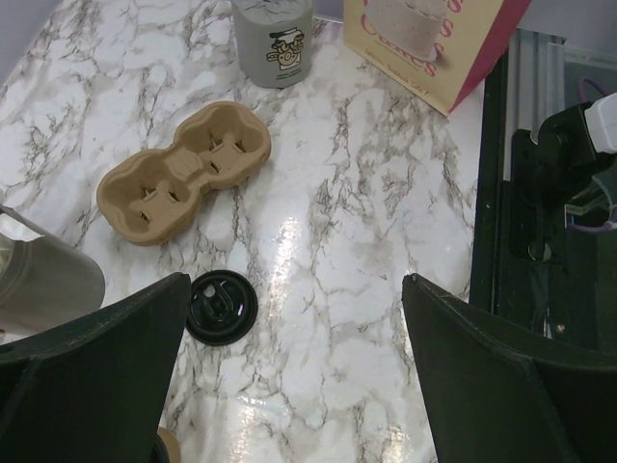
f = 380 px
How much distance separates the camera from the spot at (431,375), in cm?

11.7 centimetres

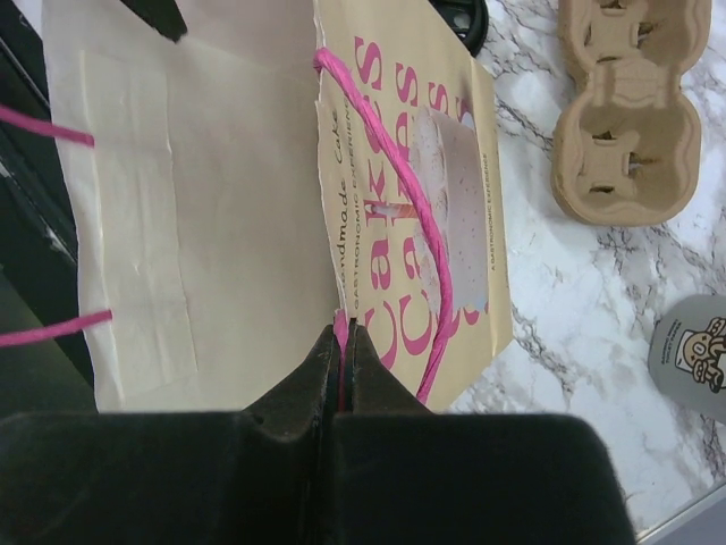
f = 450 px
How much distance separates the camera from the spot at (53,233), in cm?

41.1 centimetres

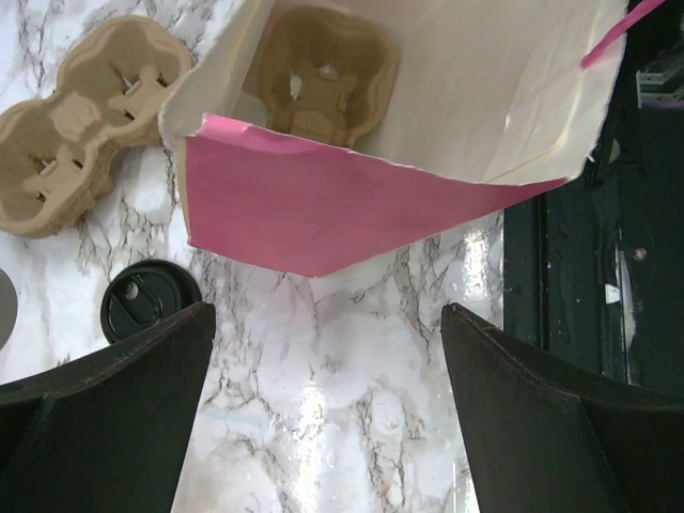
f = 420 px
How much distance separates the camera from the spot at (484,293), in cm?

35.8 centimetres

